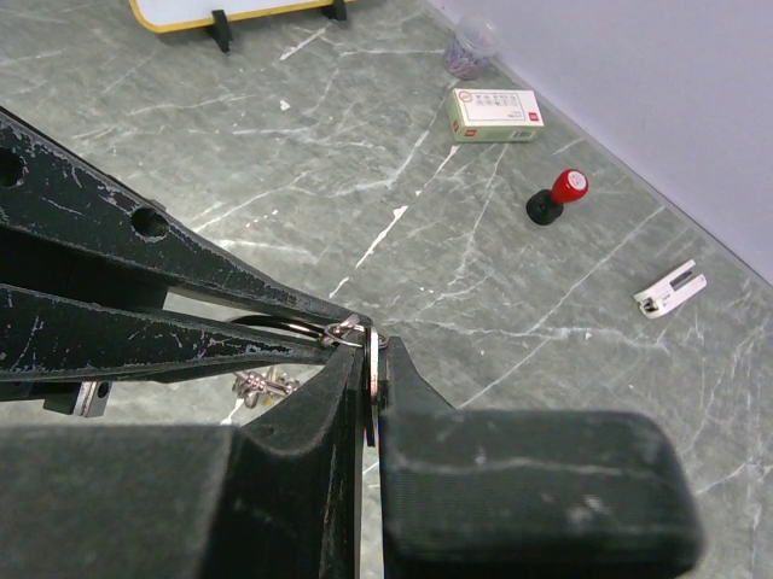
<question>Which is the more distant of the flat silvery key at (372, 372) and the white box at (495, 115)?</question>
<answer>the white box</answer>
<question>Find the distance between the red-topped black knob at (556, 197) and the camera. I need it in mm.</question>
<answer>approx. 545mm</answer>
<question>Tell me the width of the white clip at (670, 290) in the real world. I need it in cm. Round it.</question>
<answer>approx. 4cm</answer>
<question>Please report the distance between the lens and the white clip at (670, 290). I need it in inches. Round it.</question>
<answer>approx. 23in</answer>
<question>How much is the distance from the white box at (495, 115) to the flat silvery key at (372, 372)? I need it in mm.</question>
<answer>approx. 531mm</answer>
